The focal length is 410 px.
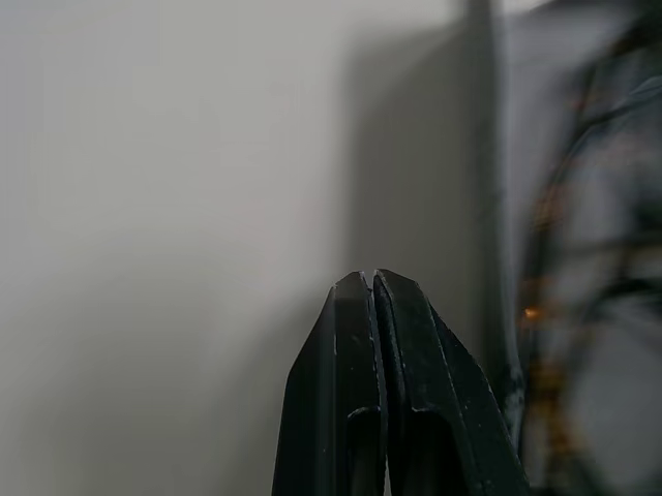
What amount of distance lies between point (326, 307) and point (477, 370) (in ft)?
0.094

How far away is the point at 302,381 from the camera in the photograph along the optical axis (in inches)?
2.47

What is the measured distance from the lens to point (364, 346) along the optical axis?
6.7 centimetres

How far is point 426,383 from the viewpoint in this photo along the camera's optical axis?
6.1 centimetres

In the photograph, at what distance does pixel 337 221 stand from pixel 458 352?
65 millimetres

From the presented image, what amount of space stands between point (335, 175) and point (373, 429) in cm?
8.6

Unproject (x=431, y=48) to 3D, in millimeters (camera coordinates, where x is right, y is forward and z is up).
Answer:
(32, 130, 65)

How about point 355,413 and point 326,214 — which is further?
point 326,214

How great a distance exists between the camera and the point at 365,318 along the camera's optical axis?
73mm

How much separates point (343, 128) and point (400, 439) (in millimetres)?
98

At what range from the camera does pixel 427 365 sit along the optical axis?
0.064 metres

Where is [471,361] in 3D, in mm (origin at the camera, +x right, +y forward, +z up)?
(23, 67, -18)

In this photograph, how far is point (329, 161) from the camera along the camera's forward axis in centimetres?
13.0

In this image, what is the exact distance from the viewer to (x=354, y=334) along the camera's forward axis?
0.069 metres

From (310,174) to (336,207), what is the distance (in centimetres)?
1.5

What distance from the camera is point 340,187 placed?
0.127 meters

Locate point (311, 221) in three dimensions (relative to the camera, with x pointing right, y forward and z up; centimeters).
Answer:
(-0.6, 12.6, 0.9)

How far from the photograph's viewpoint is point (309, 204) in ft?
0.418
